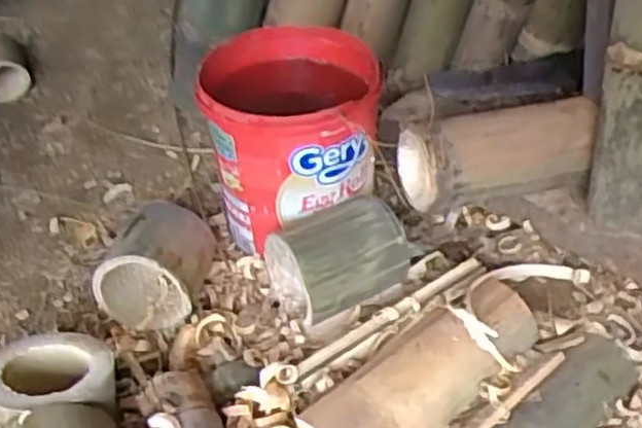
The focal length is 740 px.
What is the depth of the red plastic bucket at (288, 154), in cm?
62.1
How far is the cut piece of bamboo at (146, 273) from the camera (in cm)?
57.3
